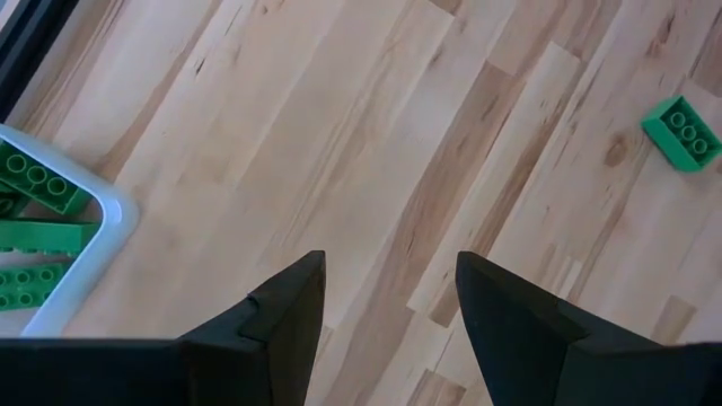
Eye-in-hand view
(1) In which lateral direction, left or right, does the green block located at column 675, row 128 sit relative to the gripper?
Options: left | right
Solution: right
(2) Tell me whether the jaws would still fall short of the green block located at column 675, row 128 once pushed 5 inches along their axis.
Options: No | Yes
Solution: Yes
